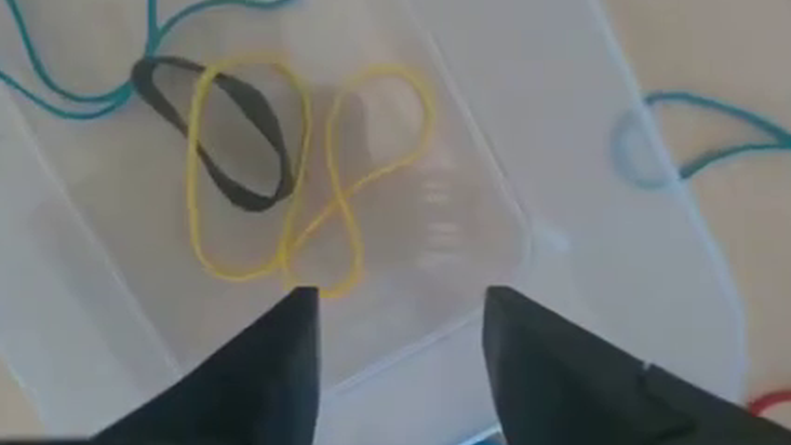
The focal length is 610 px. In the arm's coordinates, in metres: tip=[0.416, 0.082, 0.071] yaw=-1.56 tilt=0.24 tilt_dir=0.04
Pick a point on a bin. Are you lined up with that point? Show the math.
Bin: pixel (522, 103)
Going straight down, the gripper lands at: (371, 246)
Error right in the picture ≈ 0.044 m
Error up in the picture ≈ 0.044 m
Picture right, in the arm's axes = (cos(yaw), sin(yaw)) = (cos(-1.56), sin(-1.56)) = (0.011, -1.000)
Picture up, in the arm's axes = (-sin(yaw), cos(yaw)) = (1.000, 0.011)
Move = error right · picture right + error up · picture up = 0.044 · (0.011, -1.000) + 0.044 · (1.000, 0.011) = (0.044, -0.044) m
Goal = tip + move = (0.416, 0.082) + (0.044, -0.044) = (0.460, 0.038) m
Length of the move = √(0.044² + (-0.044)²) = 0.062 m
Lined up (within 0.02 m)? 0.062 ≥ 0.02, so no
